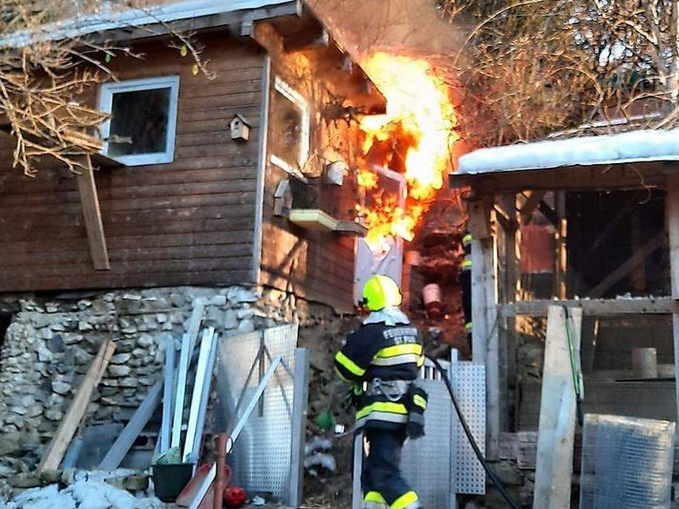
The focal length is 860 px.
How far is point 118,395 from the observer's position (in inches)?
430

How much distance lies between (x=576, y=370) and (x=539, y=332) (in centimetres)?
385

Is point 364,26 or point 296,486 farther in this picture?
point 364,26

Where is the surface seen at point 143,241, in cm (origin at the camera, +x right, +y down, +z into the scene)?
(-250, -16, 1110)

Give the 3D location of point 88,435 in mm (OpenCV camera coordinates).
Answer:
(-3071, 2220, 10650)

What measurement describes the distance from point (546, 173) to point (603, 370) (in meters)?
3.61

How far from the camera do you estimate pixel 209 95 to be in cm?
1106

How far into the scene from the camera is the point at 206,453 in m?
9.25

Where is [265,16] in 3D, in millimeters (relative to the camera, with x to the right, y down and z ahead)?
(-881, -2859, 10329)

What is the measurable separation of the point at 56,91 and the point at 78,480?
478 cm

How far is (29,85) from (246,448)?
239 inches

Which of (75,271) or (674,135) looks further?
(75,271)

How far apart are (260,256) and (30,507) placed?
3823 millimetres

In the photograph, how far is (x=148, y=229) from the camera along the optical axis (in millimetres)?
11100

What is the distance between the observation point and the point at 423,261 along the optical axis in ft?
56.1

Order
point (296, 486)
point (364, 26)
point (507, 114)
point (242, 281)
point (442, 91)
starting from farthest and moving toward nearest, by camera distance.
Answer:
point (364, 26)
point (442, 91)
point (507, 114)
point (242, 281)
point (296, 486)

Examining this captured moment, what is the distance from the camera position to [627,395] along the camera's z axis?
9006mm

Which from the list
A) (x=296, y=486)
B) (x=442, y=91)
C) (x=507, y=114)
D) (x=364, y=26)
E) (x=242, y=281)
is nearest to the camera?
(x=296, y=486)

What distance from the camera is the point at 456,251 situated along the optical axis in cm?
1724

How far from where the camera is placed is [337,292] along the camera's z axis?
12879 mm

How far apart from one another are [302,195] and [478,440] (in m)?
5.05

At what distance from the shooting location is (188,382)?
10.0 meters

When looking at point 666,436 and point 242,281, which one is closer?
point 666,436
